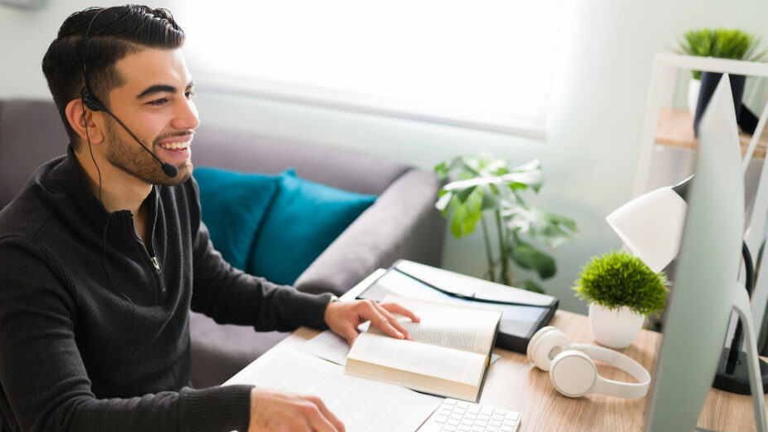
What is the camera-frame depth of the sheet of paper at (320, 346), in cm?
139.1
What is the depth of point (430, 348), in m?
1.31
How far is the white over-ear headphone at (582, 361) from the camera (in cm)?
125.6
